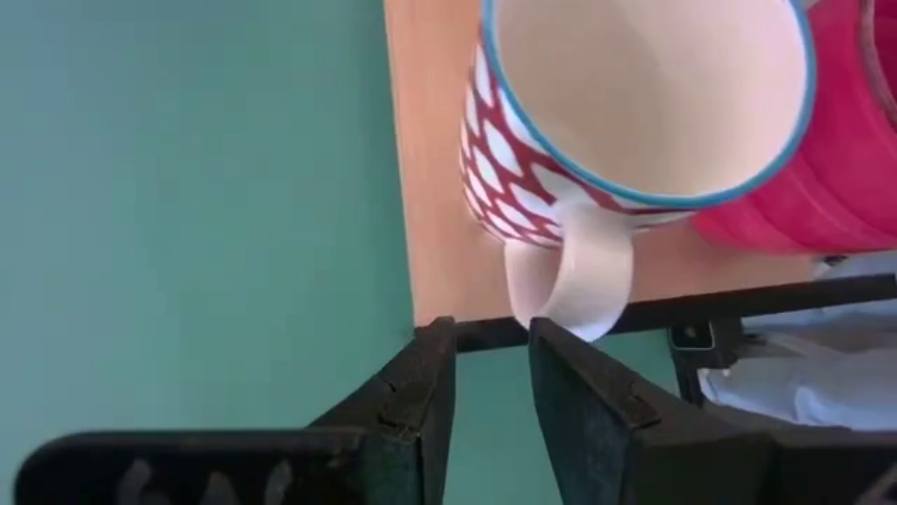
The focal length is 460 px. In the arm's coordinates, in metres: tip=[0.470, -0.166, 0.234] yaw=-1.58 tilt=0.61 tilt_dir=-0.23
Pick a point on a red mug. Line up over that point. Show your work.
Red mug: at (841, 167)
Spot straight below the gripper: (421, 360)
Offset right in the image ≈ 0.102 m
Offset up in the image ≈ 0.047 m
Image right, in the arm's axes = (cos(yaw), sin(yaw)) = (cos(-1.58), sin(-1.58)) = (-0.009, -1.000)
Image up, in the arm's axes = (-sin(yaw), cos(yaw)) = (1.000, -0.009)
Move = offset right * image right + offset up * image up = 0.102 * (-0.009, -1.000) + 0.047 * (1.000, -0.009) = (0.046, -0.102) m
Goal = tip + move = (0.470, -0.166) + (0.046, -0.102) = (0.516, -0.268) m
Distance to move = sqrt(0.046^2 + (-0.102)^2) = 0.112 m
Already lined up (within 0.02 m)? 0.112 >= 0.02, so no
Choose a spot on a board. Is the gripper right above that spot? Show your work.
Board: at (419, 167)
Spot straight below the gripper: (421, 360)
Offset right in the image ≈ -0.013 m
Offset up in the image ≈ 0.082 m
Image right, in the arm's axes = (cos(yaw), sin(yaw)) = (cos(-1.58), sin(-1.58)) = (-0.009, -1.000)
Image up, in the arm's axes = (-sin(yaw), cos(yaw)) = (1.000, -0.009)
Move = offset right * image right + offset up * image up = -0.013 * (-0.009, -1.000) + 0.082 * (1.000, -0.009) = (0.082, 0.012) m
Goal = tip + move = (0.470, -0.166) + (0.082, 0.012) = (0.552, -0.154) m
Distance to move = sqrt(0.082^2 + 0.012^2) = 0.083 m
Lined up (within 0.02 m)? 0.083 >= 0.02, so no
